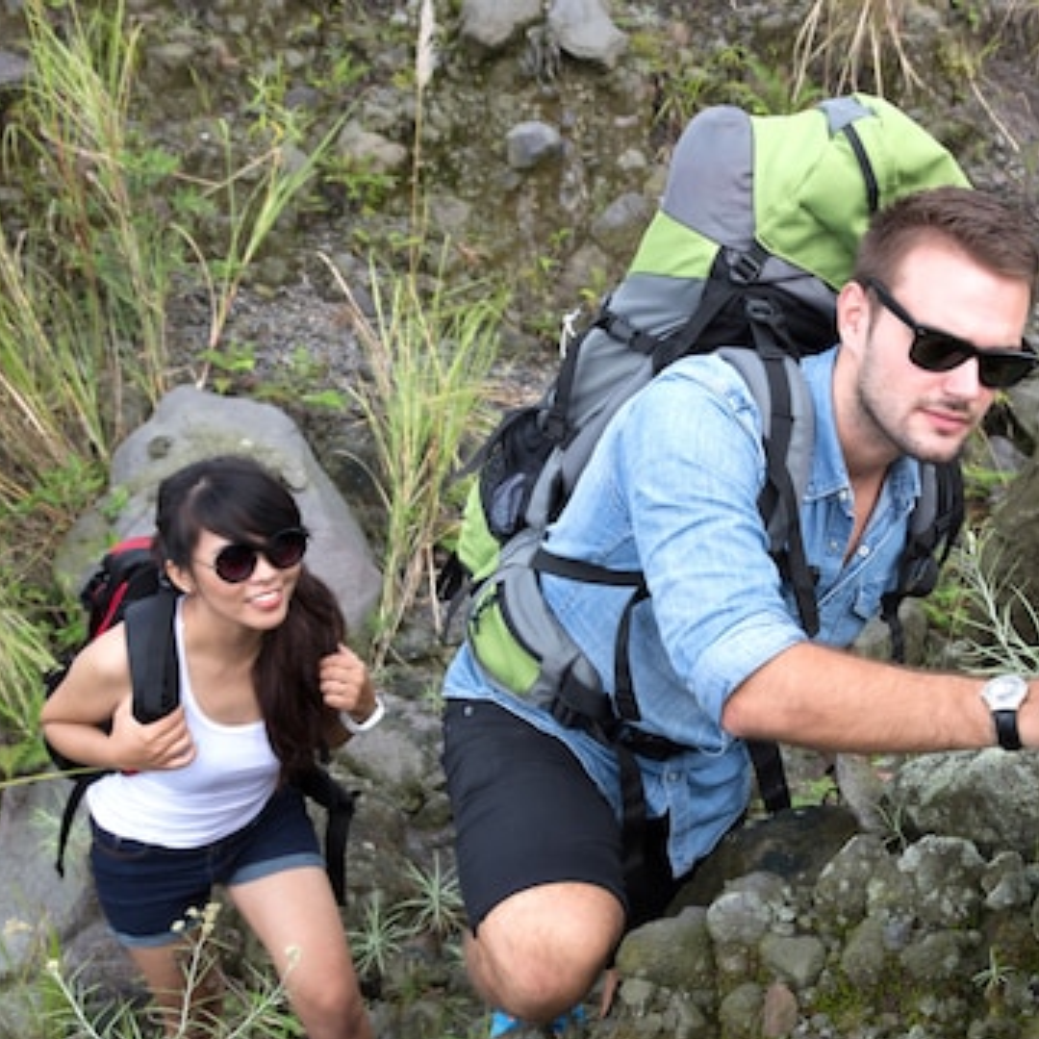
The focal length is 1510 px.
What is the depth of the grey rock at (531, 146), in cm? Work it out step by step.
Opposite edges: (505, 145), (563, 145)
Physical span ≈ 24.6 cm
Span in the image = 563 - 505 = 58 px
Distance = focal length × physical span / span in the image = 1510 × 24.6 / 58 = 640.4 cm
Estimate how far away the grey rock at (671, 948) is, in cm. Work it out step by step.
Opposite edges: (617, 955), (713, 955)
Physical span ≈ 20.7 cm
Span in the image = 713 - 617 = 96 px
Distance = focal length × physical span / span in the image = 1510 × 20.7 / 96 = 325.6 cm
